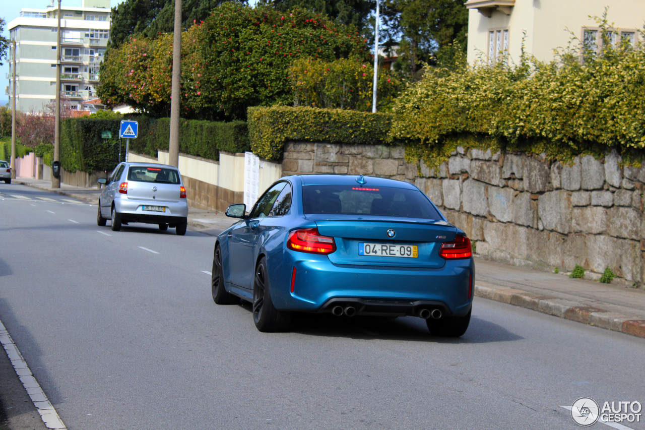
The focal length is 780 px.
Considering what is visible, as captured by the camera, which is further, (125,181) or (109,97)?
(109,97)

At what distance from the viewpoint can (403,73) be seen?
42.1 meters

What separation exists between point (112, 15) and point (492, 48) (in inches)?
1697

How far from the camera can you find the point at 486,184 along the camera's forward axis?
48.3 ft

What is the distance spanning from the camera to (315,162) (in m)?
19.6

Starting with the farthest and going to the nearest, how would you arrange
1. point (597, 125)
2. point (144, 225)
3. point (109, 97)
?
point (109, 97), point (144, 225), point (597, 125)

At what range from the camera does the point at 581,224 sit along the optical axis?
1223 centimetres

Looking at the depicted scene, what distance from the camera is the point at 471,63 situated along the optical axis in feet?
88.4

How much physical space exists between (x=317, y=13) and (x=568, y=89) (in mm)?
19247

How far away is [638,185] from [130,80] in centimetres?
3451

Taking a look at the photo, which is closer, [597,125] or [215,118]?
[597,125]

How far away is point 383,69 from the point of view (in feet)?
91.7

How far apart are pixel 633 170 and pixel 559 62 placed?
322 cm

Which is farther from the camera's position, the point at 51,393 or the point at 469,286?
the point at 469,286

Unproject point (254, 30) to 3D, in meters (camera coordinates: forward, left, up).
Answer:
(27.98, 2.44, 6.64)

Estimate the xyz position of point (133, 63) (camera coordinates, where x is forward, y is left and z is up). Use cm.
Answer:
(4169, 1015, 814)

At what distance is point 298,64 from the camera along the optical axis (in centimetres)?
2409

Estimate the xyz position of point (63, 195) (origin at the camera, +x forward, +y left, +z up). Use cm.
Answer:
(4197, 1398, 106)

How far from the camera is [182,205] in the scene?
62.8ft

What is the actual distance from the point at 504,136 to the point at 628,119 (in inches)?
130

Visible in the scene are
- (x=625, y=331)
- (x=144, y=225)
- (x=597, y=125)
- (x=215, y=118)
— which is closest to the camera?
(x=625, y=331)

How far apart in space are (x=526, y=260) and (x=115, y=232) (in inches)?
388

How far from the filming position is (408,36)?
43.0 meters
